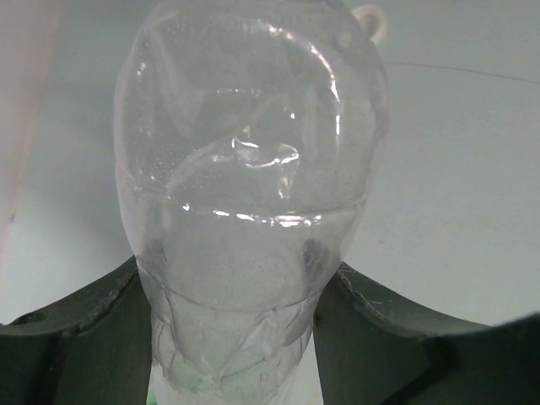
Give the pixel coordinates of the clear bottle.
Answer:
(246, 194)

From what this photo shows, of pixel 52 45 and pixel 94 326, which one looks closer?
pixel 94 326

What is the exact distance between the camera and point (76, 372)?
5.9 cm

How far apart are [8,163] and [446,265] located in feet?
2.039

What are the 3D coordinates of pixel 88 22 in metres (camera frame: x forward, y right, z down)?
(0.496, -0.260, -0.257)

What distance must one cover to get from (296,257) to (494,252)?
0.604 feet

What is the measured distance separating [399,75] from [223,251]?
0.230 metres

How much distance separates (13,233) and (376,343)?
67.3 cm

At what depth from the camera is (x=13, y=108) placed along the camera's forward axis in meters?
0.529

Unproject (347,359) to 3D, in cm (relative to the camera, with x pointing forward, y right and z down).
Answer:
(8.6, 1.8, 3.7)

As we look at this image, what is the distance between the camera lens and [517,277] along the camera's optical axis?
0.803 ft

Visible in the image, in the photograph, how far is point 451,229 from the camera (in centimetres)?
26.4

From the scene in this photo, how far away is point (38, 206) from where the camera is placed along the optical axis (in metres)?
0.534

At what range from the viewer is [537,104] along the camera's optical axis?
245 millimetres

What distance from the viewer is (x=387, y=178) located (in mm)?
286

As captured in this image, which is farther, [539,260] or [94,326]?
[539,260]

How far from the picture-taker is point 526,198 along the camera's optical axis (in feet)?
0.803

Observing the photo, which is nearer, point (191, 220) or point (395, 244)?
point (191, 220)
